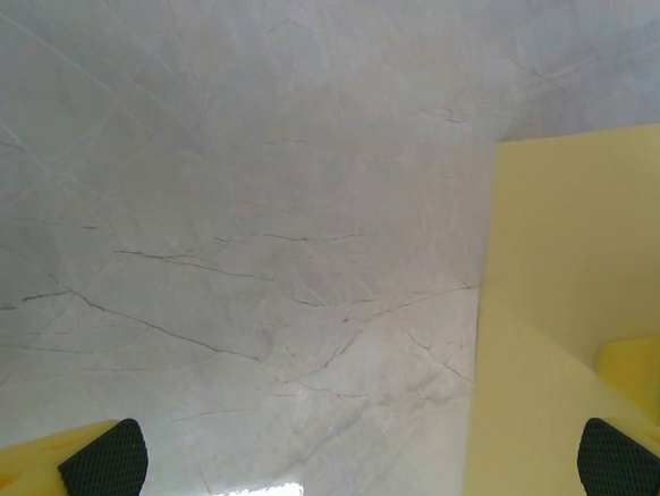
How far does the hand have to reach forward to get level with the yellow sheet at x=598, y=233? 5.2 in
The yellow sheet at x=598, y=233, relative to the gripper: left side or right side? right
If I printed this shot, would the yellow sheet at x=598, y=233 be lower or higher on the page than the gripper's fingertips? higher
